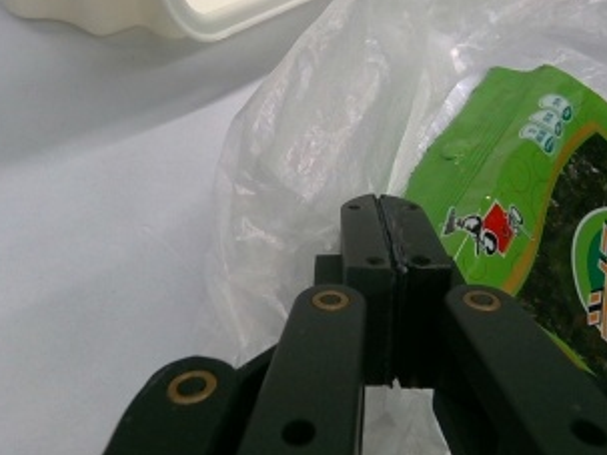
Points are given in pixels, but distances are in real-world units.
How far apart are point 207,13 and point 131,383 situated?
0.098m

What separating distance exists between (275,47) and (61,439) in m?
0.130

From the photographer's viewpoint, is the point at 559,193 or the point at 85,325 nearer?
the point at 85,325

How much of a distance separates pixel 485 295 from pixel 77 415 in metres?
0.095

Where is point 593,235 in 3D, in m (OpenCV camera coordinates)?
(0.097, 0.003, 0.137)

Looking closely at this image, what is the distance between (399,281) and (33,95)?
118 millimetres

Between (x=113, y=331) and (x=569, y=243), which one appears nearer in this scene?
(x=113, y=331)

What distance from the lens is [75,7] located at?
126mm

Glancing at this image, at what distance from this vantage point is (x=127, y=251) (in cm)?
12.0

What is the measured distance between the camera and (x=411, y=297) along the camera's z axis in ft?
0.258

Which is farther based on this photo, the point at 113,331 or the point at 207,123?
the point at 207,123

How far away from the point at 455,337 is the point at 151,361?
78 mm

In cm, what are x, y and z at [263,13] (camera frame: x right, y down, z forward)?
(-1.2, -6.5, 13.3)

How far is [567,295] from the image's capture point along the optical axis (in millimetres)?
119

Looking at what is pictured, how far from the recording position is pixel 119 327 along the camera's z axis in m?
0.113

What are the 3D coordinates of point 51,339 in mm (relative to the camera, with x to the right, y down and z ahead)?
(-60, 27, 109)

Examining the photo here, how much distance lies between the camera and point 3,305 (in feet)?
0.357

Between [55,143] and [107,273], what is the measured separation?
41 mm

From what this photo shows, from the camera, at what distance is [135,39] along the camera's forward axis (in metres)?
0.144

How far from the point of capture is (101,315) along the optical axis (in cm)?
11.3

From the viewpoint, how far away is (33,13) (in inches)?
5.21
